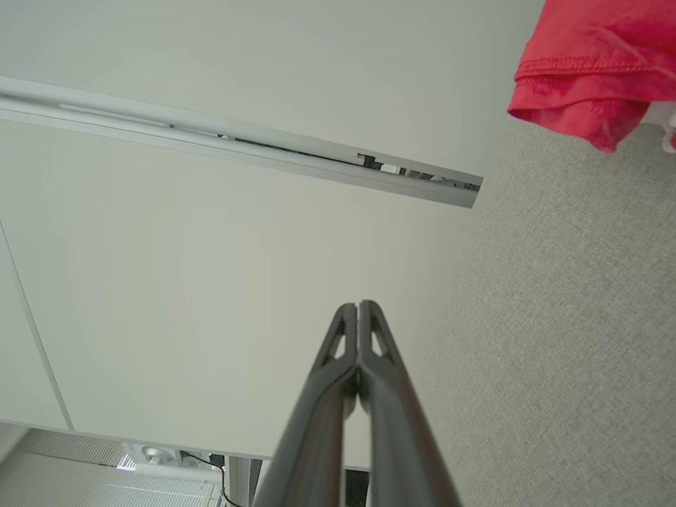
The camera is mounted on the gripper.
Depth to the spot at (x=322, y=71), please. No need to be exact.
64 cm
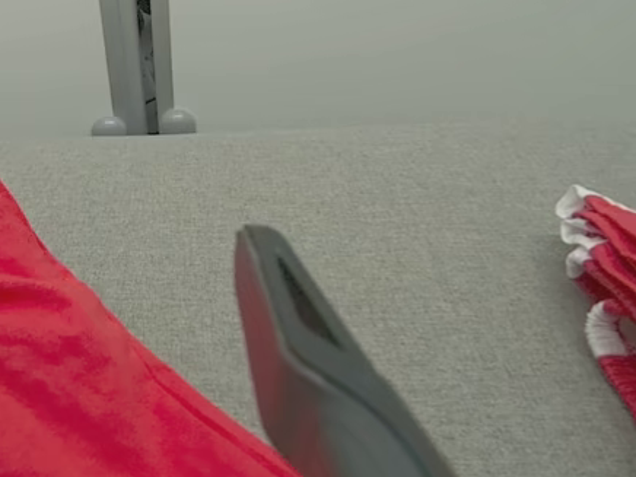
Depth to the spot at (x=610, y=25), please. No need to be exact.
77 cm
